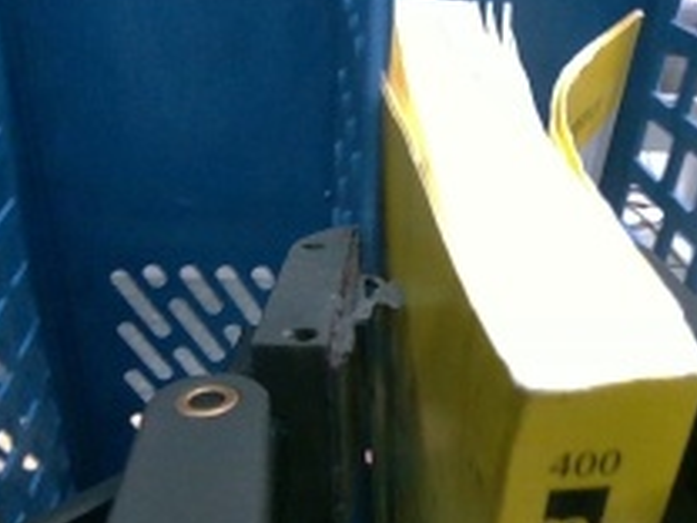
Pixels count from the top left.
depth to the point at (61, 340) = 22.8 cm.
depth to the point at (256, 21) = 19.3 cm.
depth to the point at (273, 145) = 20.9 cm.
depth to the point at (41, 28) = 19.1 cm.
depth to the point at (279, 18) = 19.3 cm.
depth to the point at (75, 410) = 24.1 cm.
